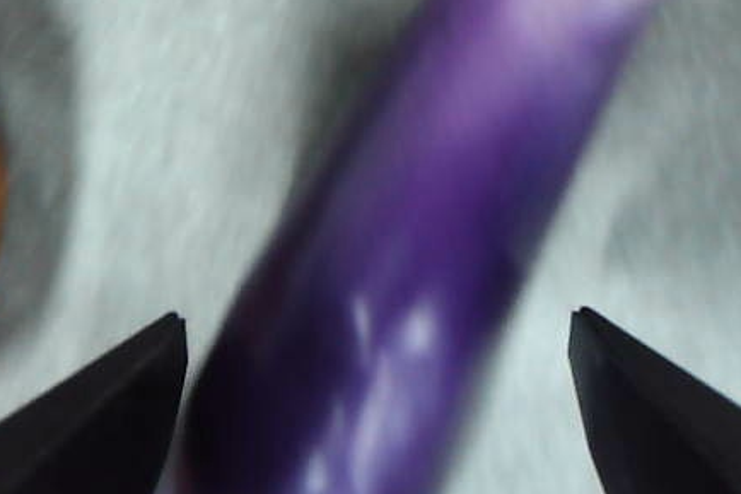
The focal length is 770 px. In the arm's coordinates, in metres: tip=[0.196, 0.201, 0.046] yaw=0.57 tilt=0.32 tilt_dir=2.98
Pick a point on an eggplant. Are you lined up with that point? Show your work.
Eggplant: pixel (335, 388)
Spot straight below the gripper: (383, 336)
Gap right in the picture ~ -0.001 m
Gap up in the picture ~ 0.001 m
Picture right, in the arm's axes = (cos(yaw), sin(yaw)) = (cos(0.57), sin(0.57)) = (0.842, 0.540)
Picture up, in the arm's axes = (-sin(yaw), cos(yaw)) = (-0.540, 0.842)
Move = gap right * picture right + gap up * picture up = -0.001 * (0.842, 0.540) + 0.001 * (-0.540, 0.842) = (-0.001, 0.000) m
Target = tip + move = (0.196, 0.201) + (-0.001, 0.000) = (0.195, 0.201) m
Distance to move = sqrt((-0.001)**2 + 0.000**2) = 0.001 m
Lined up (within 0.02 m)? 0.001 < 0.02, so yes
